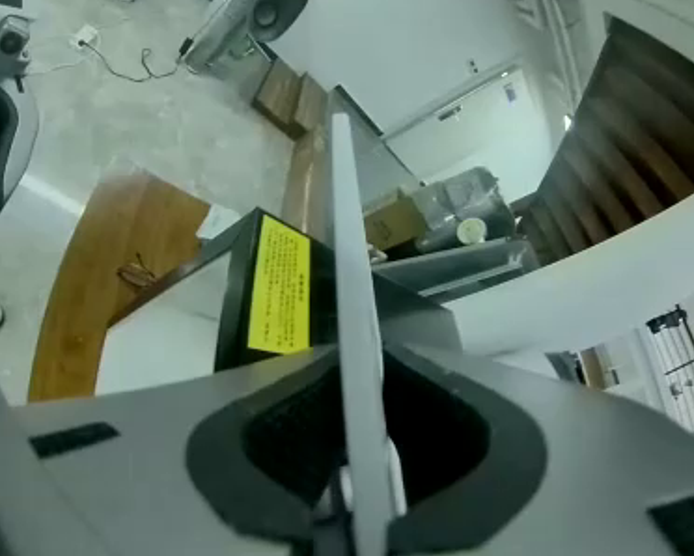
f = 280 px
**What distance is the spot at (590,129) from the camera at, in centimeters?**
162.8 centimeters

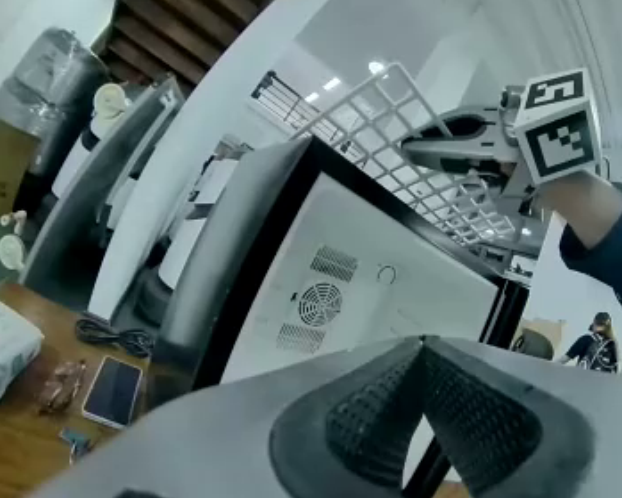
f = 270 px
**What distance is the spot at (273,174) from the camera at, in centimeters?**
24.1 centimeters

